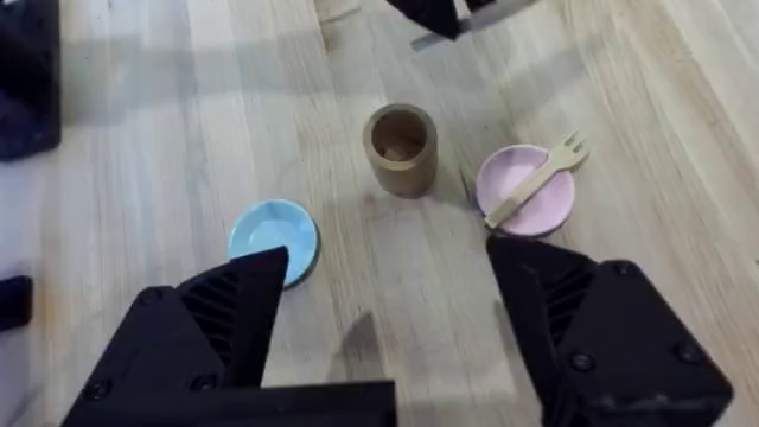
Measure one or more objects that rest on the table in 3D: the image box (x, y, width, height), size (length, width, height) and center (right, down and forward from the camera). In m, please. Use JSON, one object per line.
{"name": "brown wooden cup", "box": [363, 103, 75, 95], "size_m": [0.064, 0.055, 0.058], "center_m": [0.021, -0.048, 0.361]}

